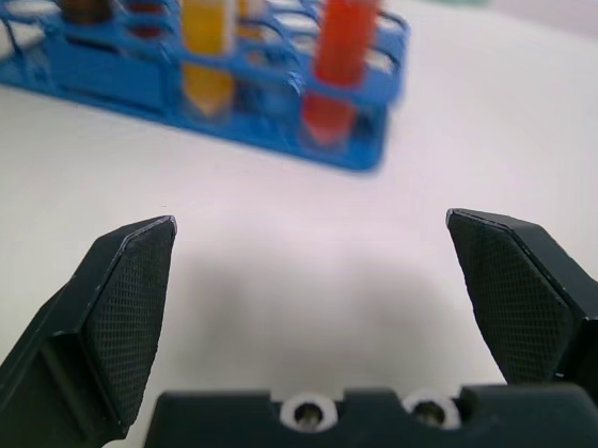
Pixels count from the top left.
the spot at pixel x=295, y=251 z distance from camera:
185 millimetres
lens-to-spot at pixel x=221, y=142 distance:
234 millimetres
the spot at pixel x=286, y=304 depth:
166 millimetres
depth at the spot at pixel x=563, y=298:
66 millimetres
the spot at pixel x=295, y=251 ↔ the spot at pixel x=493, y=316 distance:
107 millimetres
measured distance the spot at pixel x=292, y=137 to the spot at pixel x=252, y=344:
125 millimetres
